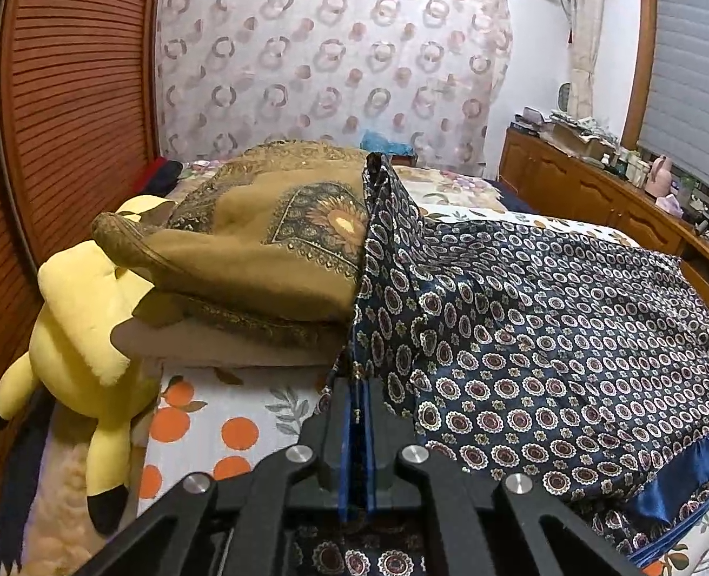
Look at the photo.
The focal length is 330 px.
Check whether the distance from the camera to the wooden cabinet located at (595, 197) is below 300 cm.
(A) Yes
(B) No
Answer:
(A) Yes
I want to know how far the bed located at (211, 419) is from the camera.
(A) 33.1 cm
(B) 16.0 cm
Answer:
(B) 16.0 cm
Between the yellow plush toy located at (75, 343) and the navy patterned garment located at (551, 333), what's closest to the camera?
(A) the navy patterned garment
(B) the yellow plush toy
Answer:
(A) the navy patterned garment
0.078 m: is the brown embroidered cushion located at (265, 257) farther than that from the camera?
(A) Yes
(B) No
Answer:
(A) Yes
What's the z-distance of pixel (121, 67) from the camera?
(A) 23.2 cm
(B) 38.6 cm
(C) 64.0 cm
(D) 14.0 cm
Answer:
(C) 64.0 cm
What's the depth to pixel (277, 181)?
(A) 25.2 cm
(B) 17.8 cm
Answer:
(A) 25.2 cm
